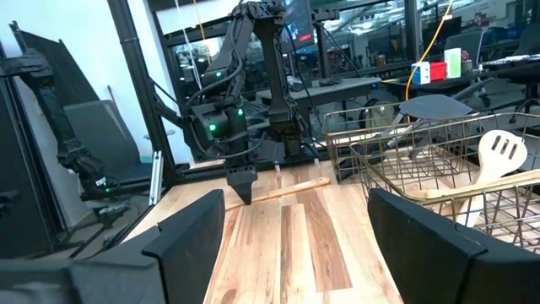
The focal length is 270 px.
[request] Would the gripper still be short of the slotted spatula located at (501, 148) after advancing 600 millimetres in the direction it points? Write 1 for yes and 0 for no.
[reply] 0
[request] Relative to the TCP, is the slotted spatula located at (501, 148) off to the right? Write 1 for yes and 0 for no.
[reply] 1
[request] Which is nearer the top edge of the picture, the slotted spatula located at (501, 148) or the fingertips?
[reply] the slotted spatula located at (501, 148)
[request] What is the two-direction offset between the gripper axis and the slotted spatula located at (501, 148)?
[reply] right 330 millimetres, down 83 millimetres
